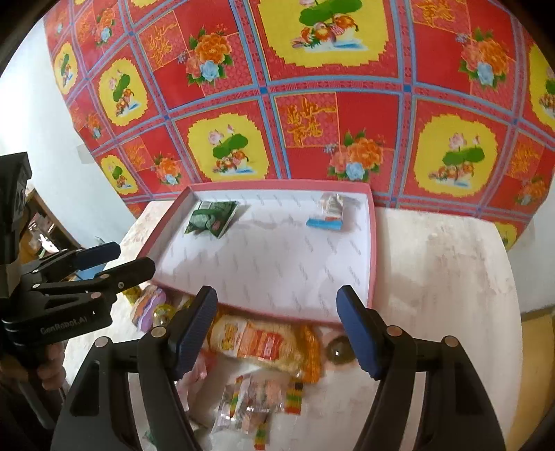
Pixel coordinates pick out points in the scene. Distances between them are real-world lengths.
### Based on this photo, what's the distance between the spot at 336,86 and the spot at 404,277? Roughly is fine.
roughly 20 cm

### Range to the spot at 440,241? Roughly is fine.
That's 20 cm.

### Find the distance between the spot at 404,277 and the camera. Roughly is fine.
Estimated at 19 cm.

